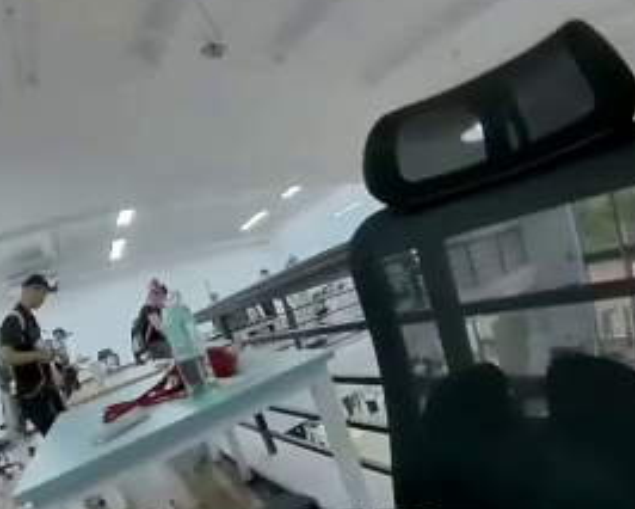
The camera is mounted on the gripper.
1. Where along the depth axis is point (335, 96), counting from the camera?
~177.2 inches.
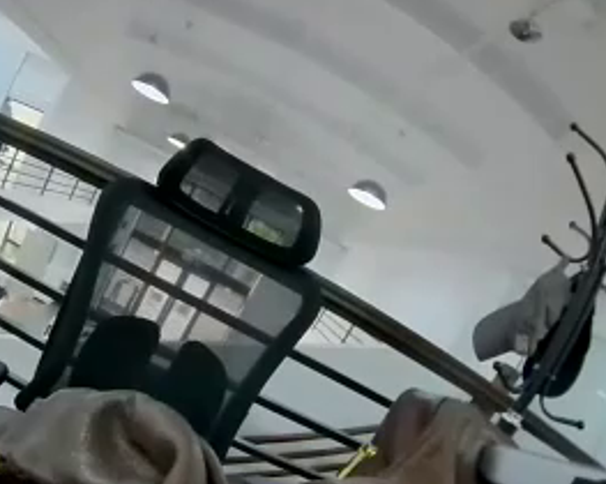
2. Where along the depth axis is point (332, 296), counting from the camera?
~37.5 inches.
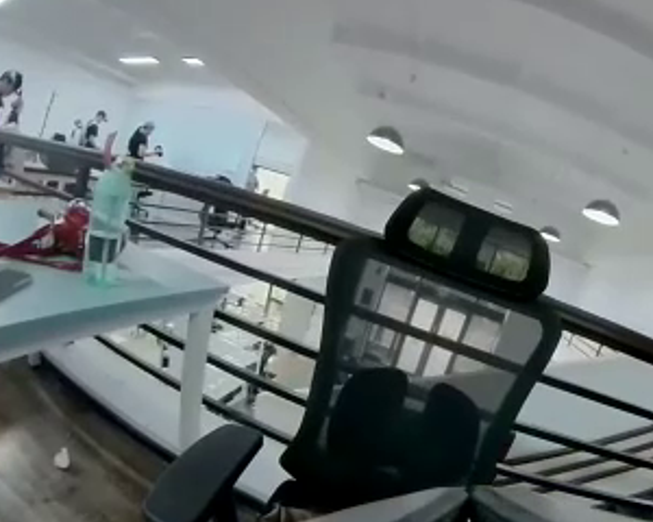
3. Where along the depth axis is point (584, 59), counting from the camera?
~97.1 inches.
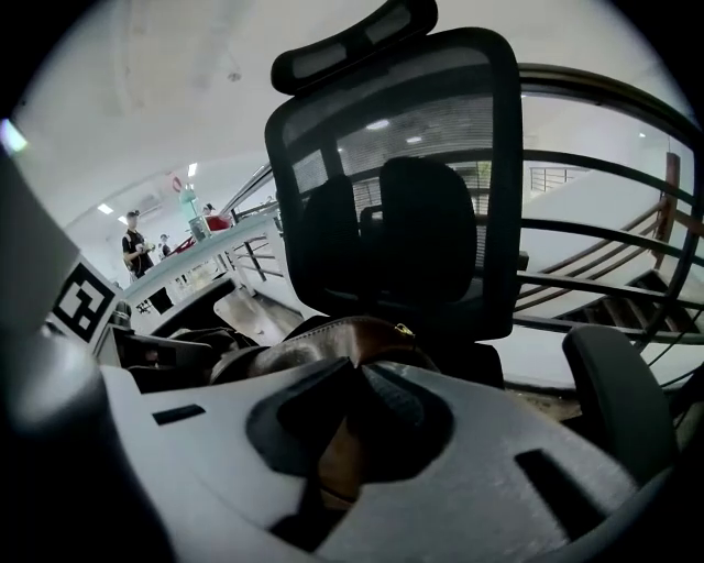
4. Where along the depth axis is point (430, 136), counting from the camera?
~6.9 inches.
